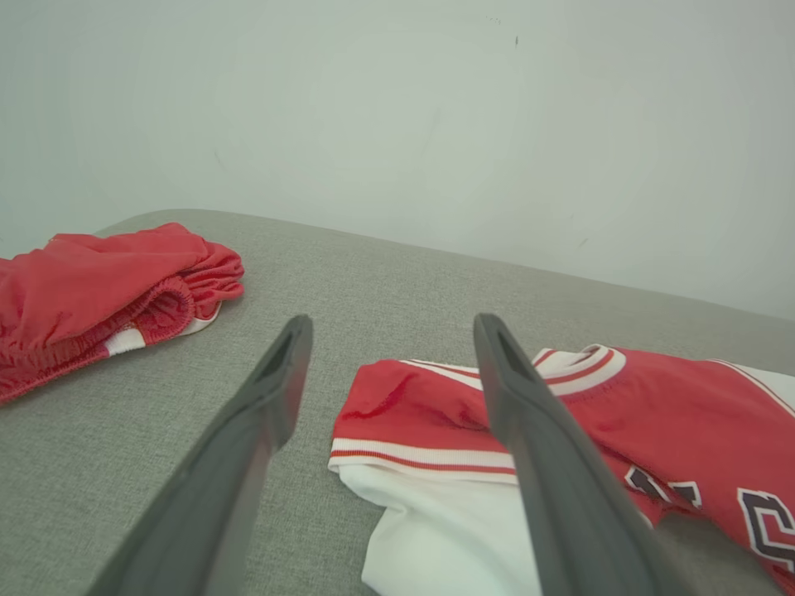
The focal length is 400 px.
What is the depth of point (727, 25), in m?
0.486
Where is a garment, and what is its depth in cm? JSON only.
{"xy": [10, 321], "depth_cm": 20.0}
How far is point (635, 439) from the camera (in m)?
0.216
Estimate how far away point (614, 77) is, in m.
0.529
